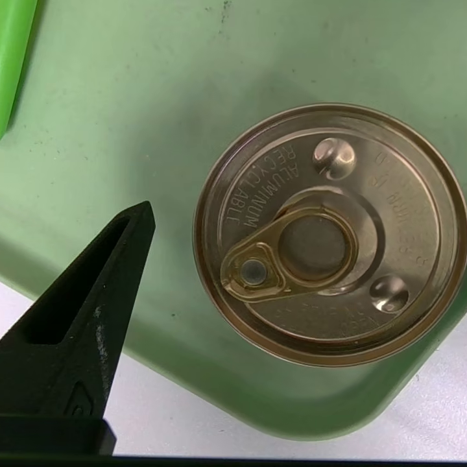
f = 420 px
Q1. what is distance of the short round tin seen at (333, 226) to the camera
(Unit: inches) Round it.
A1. 4

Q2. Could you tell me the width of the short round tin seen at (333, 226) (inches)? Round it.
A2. 3

